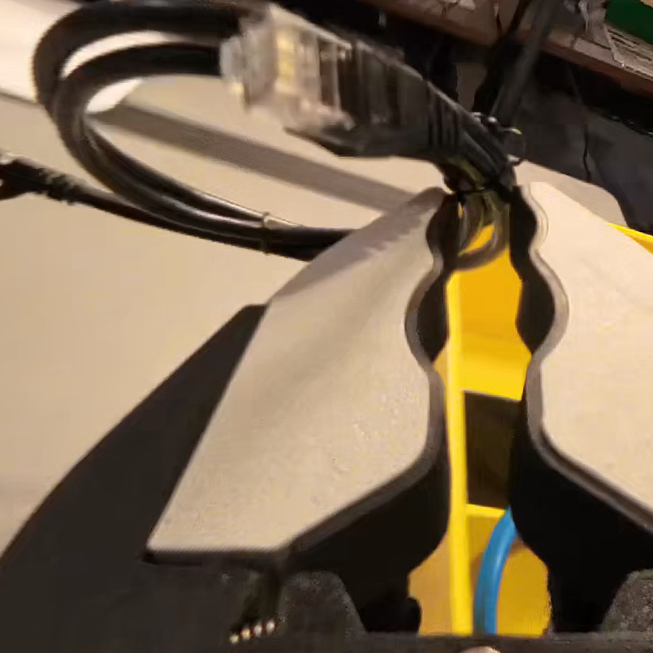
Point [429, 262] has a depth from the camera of 10.3 cm.
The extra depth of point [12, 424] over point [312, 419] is 24.5 cm.
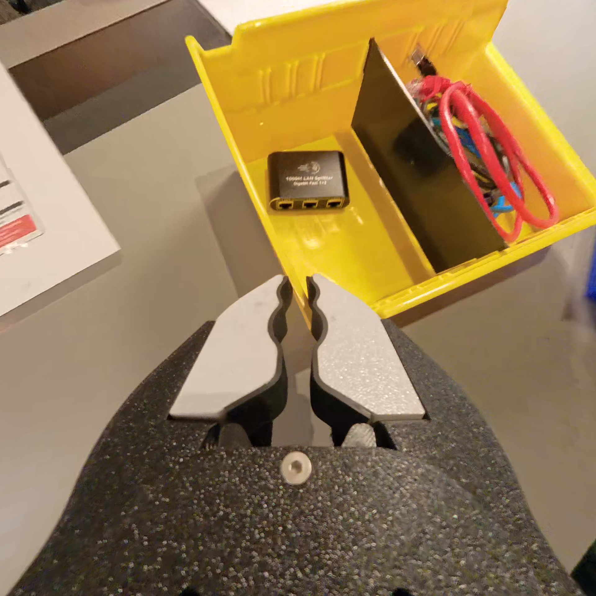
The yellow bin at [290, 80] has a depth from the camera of 19.9 cm.
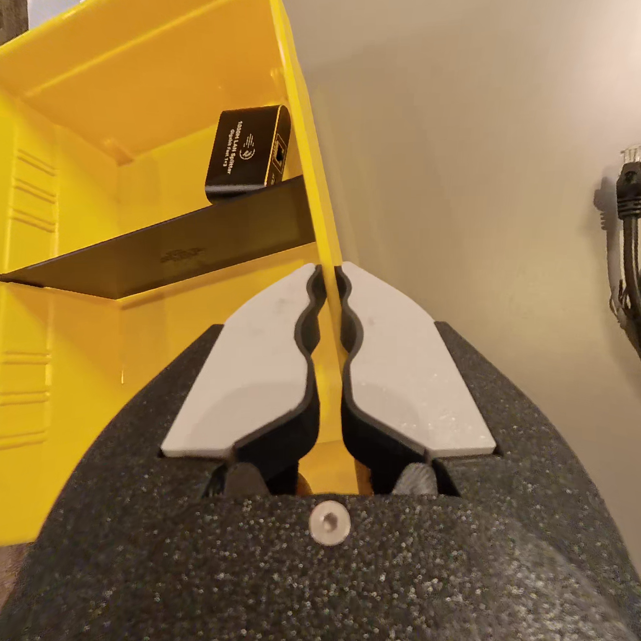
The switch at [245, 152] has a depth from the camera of 22.7 cm.
